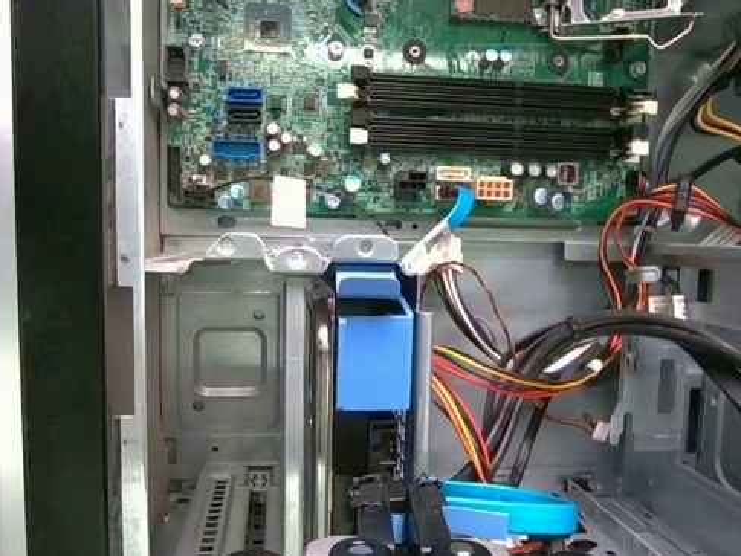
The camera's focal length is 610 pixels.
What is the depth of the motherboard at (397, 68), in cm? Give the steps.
True size ≈ 24.2 cm
Edge pixels: (164, 68), (647, 68)
Size in the image = 647 - 164 = 483 px
Distance = focal length · true size / size in the image = 610 · 24.2 / 483 = 30.6 cm
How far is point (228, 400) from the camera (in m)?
0.32
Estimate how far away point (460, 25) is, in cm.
29.8
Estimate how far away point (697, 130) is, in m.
0.30
